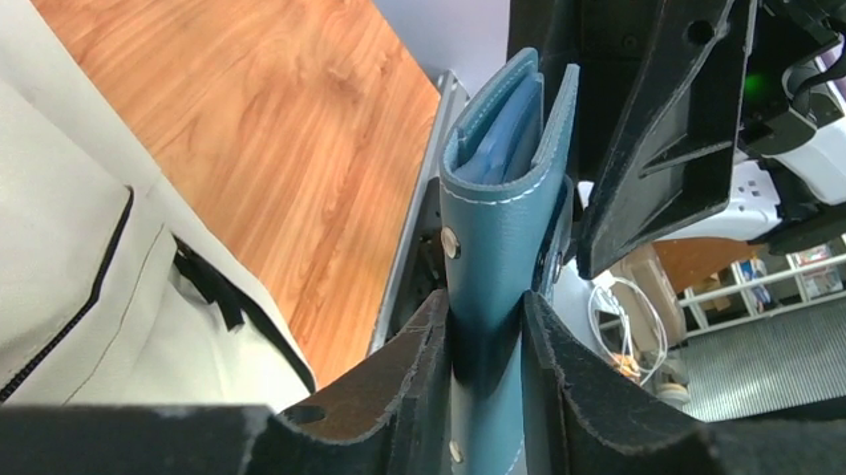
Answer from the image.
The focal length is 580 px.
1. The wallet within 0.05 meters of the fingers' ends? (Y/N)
Y.
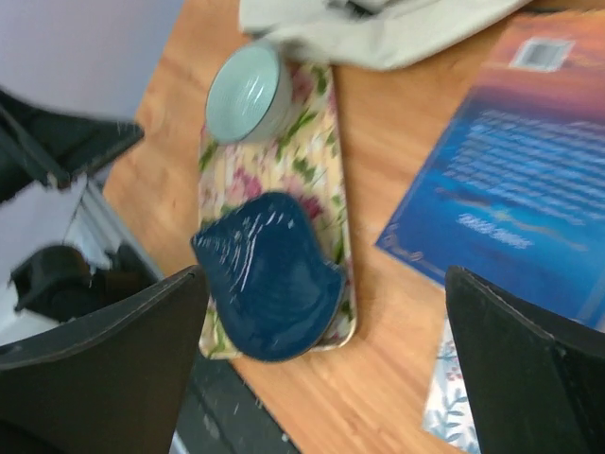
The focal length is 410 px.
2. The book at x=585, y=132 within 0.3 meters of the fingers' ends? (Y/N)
Y.
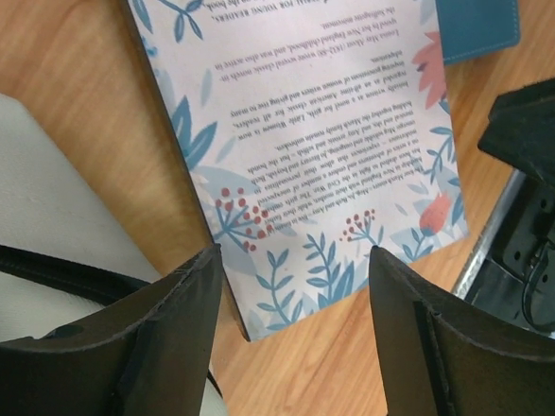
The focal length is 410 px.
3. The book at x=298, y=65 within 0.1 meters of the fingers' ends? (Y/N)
Y.
